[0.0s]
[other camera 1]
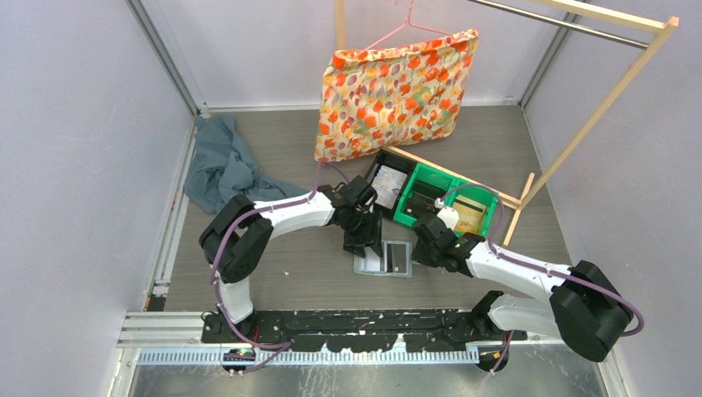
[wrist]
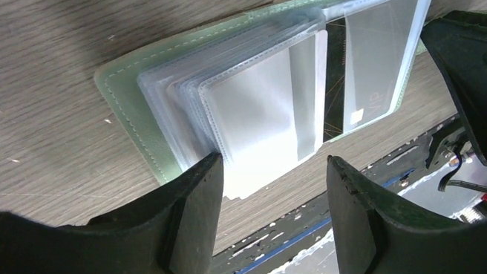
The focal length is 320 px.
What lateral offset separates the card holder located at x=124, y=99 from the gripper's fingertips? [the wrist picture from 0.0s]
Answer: left by 2.2in
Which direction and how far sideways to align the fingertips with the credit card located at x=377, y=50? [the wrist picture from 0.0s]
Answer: right by 2.1in
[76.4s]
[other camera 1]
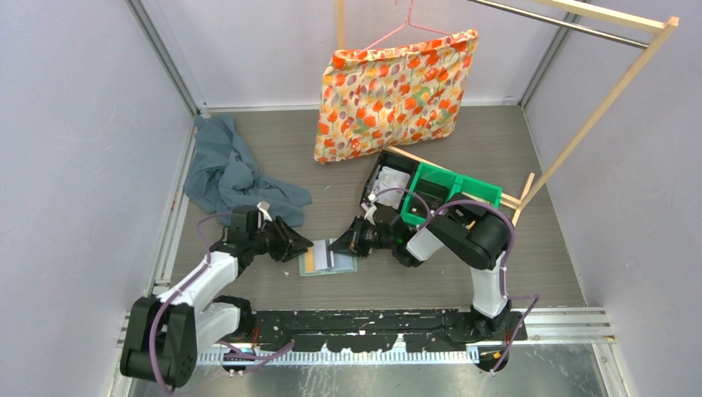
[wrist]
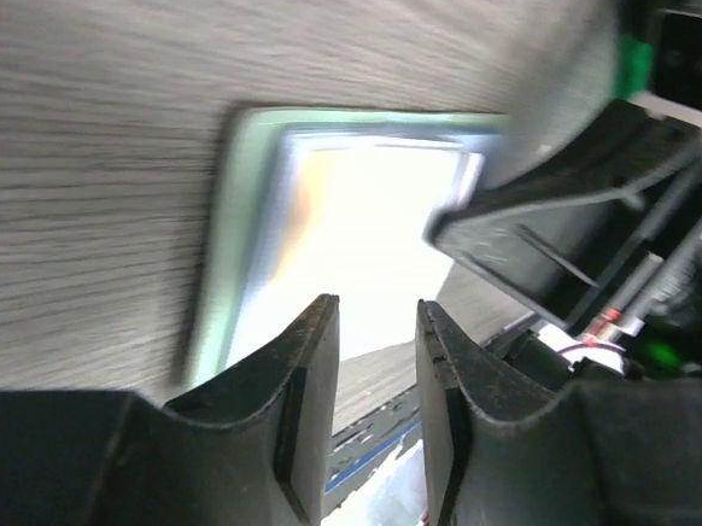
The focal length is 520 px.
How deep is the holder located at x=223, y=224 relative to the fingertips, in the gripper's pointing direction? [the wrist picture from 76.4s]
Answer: 0.4in
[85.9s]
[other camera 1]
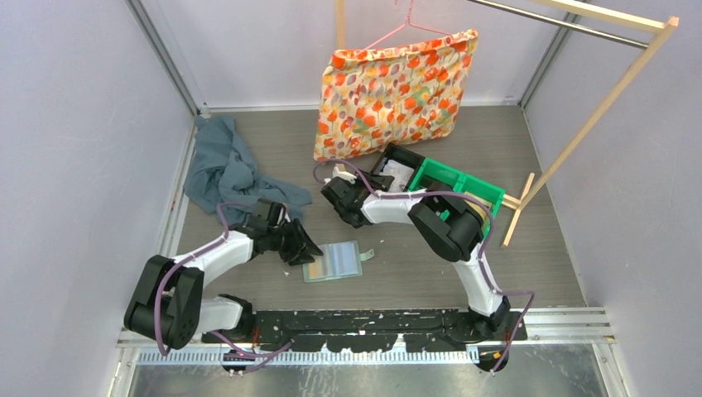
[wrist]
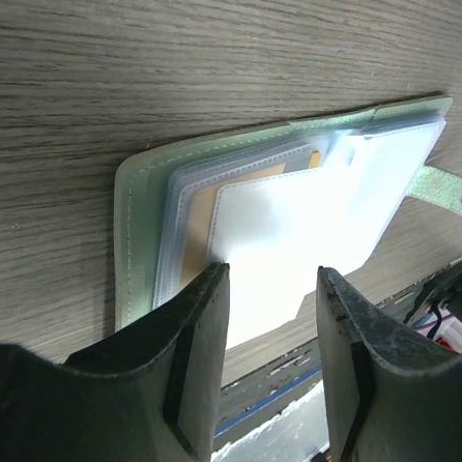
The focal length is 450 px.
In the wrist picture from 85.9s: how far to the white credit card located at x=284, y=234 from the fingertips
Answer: 1.0in
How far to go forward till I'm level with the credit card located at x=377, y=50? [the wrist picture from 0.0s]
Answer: 1.9in
